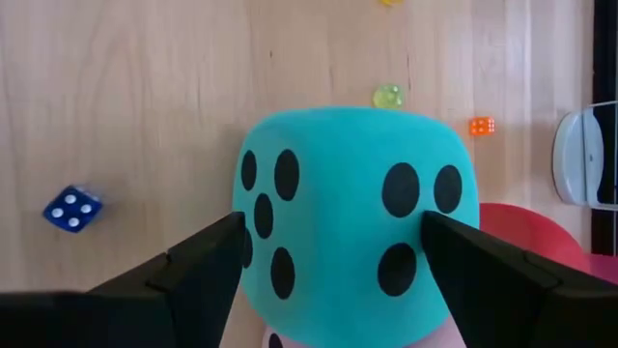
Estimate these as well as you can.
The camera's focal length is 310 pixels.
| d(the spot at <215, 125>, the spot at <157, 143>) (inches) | 1.1 |
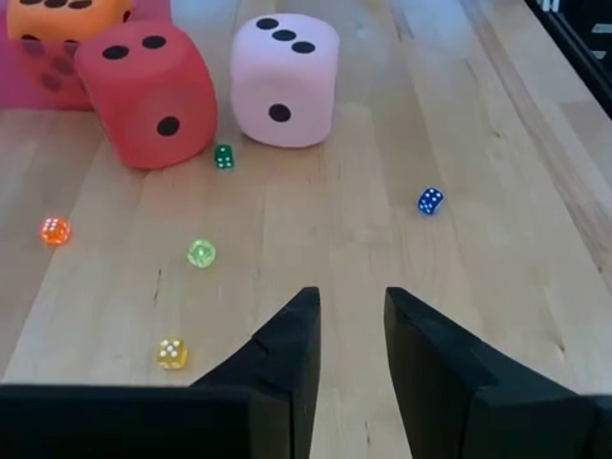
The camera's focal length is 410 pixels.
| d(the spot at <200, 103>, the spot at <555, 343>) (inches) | 11.9 |
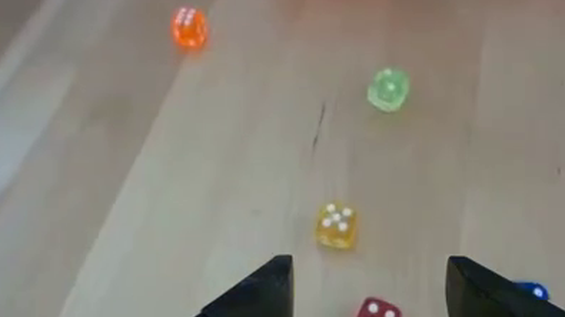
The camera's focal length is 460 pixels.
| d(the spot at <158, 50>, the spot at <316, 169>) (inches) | 4.3 |
